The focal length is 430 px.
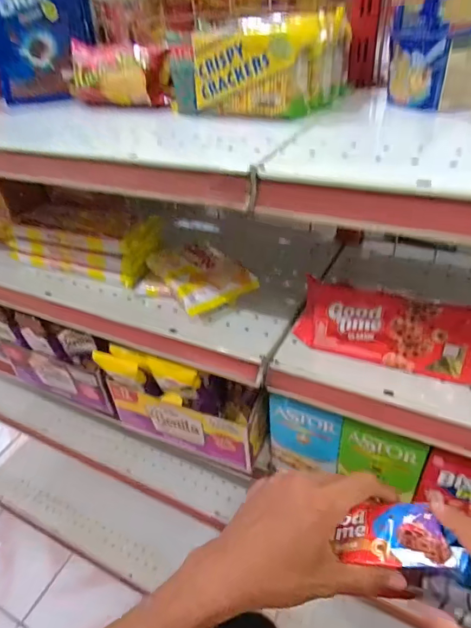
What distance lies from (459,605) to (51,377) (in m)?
0.62

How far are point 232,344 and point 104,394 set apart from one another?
0.25 metres

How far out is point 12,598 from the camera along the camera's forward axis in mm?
1138

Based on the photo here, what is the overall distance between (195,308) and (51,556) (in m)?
1.07

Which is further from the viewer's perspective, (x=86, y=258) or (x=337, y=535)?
(x=86, y=258)

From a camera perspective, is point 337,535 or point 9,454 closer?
point 337,535

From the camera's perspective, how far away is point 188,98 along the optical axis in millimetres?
471

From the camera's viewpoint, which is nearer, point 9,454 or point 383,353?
point 383,353

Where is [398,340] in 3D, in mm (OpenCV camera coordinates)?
(156, 26, 416)

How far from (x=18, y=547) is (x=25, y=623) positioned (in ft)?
0.69

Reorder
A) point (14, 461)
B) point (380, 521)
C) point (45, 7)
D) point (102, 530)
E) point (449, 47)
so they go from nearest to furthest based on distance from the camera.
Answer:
point (380, 521)
point (449, 47)
point (45, 7)
point (102, 530)
point (14, 461)

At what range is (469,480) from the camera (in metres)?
0.42

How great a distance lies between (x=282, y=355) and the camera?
17.94 inches

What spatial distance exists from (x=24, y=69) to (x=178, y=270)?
351 mm

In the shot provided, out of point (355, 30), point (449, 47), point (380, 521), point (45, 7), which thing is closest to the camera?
point (380, 521)

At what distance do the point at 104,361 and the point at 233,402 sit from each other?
0.18 m

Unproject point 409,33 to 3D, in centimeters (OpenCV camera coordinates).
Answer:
(15.0, -24.2, 38.7)

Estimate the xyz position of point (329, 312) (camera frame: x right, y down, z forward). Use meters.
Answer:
(0.094, 0.000, 0.436)

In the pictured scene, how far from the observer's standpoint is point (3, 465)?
4.019ft

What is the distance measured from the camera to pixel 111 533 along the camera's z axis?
1035 mm

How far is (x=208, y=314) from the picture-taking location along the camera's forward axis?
52.6cm

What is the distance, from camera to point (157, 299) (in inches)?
21.80

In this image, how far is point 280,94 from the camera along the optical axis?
414mm
